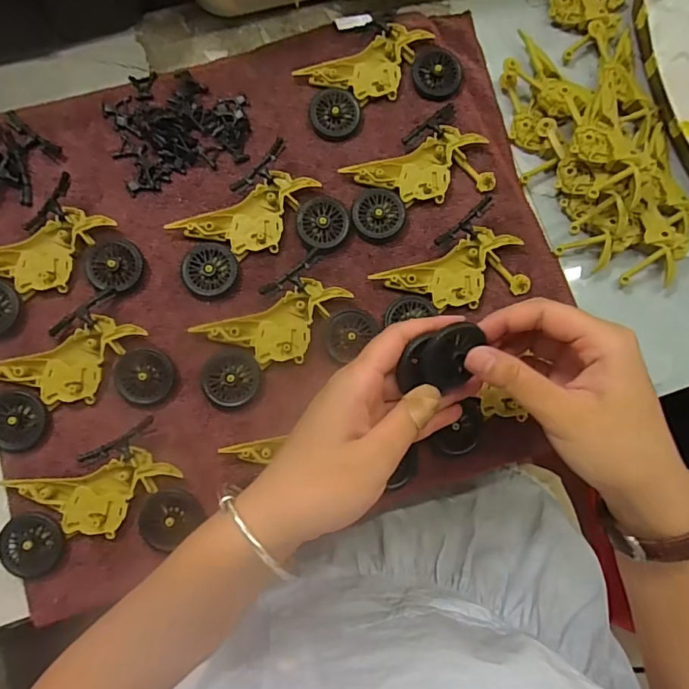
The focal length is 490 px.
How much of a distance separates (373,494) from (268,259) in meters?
0.184

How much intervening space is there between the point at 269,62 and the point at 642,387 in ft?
1.093

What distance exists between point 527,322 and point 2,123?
1.213ft

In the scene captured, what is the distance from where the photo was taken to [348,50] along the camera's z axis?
36.8cm

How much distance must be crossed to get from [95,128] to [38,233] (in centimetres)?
8.8

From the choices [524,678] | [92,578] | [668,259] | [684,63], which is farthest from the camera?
[684,63]

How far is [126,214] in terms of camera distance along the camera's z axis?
1.124ft

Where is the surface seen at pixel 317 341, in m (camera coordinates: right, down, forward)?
(-0.018, -0.002, 0.331)

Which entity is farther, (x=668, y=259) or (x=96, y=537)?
(x=668, y=259)

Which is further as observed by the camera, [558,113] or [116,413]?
[558,113]

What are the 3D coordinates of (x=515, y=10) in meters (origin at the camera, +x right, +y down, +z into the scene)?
(0.136, -0.264, 0.390)

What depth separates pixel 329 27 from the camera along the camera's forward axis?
14.64 inches

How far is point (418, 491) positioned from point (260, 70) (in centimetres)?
35.3

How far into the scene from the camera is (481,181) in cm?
35.5

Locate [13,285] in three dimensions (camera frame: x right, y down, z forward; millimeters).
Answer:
(-219, -39, 326)

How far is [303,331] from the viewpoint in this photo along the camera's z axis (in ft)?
1.083

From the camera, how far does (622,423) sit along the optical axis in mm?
235

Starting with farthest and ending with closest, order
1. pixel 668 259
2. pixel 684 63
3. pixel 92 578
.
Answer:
pixel 684 63 → pixel 668 259 → pixel 92 578

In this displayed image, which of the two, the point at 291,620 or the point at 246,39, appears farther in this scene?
the point at 246,39

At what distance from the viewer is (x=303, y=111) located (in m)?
0.362

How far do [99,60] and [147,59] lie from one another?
0.035 metres

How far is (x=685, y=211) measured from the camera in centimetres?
36.0

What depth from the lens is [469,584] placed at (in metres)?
0.356
